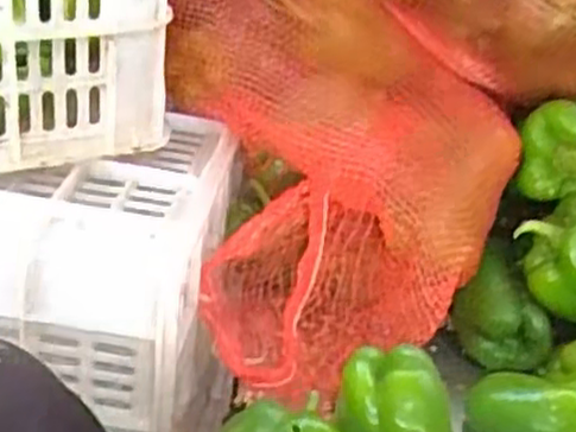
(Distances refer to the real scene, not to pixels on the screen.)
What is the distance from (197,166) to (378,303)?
0.167m

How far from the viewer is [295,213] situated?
0.656 meters

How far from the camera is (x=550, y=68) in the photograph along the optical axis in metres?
0.742

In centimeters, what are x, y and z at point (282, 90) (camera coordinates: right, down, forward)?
(-0.4, -9.1, 63.7)

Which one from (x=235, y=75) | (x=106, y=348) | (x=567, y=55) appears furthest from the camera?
(x=567, y=55)

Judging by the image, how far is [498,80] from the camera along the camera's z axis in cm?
76.4

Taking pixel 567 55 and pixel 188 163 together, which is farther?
pixel 567 55

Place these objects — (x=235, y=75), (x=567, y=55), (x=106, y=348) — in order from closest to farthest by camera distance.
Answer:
(x=106, y=348)
(x=235, y=75)
(x=567, y=55)

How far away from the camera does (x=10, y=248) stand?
0.560 m

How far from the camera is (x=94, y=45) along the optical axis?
582 millimetres

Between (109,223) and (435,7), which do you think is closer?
(109,223)

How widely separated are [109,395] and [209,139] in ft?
0.700

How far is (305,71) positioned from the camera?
0.654m

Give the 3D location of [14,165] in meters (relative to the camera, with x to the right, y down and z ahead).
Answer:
(-0.183, -0.034, 0.592)

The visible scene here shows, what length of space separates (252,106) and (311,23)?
0.107 meters

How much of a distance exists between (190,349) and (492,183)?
26.6 cm

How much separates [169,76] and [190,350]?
213 mm

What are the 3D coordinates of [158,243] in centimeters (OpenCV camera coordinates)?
(-8.6, 1.9, 58.2)

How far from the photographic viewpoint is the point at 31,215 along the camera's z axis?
574 mm

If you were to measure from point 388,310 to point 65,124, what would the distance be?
0.840 ft

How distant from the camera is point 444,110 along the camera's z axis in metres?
0.696

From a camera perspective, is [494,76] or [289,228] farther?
[494,76]

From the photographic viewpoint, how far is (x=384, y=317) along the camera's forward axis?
60.6 centimetres
